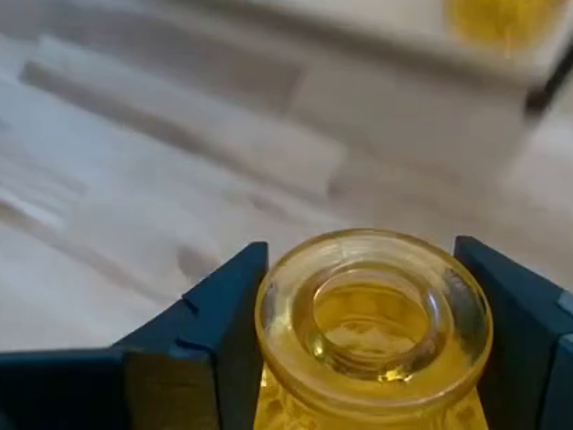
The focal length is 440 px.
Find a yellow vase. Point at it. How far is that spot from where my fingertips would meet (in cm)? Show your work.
Where the fingertips would meet: pixel (360, 260), depth ≈ 10.9 cm
Yellow vase: pixel (373, 320), depth ≈ 8.6 cm
Forward = object depth - fingertip depth = 8.6 - 10.9 = -2.3 cm
Right of the fingertips ≈ 0.0 cm
Down from the fingertips ≈ 0.8 cm
Straight-line distance = sqrt(forward^2 + right^2 + down^2) = sqrt((-2.3)^2 + 0.0^2 + 0.8^2) = 2.4 cm
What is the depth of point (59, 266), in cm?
30.6
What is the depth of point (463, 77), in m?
0.278
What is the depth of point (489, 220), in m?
0.254
